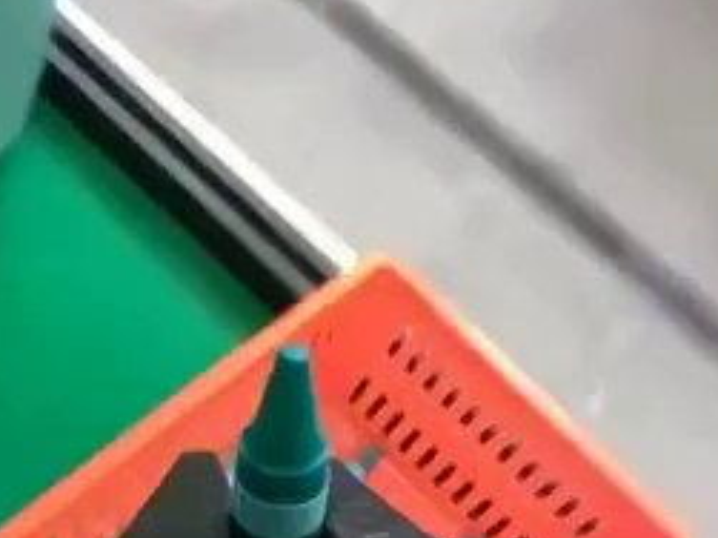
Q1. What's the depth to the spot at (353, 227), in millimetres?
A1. 1450mm

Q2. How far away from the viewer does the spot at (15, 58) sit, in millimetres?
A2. 253mm

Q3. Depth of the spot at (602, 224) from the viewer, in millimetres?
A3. 1636mm

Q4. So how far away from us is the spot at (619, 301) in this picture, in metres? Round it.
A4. 1.54m

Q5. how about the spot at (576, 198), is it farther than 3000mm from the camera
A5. No

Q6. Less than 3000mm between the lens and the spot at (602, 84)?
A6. Yes

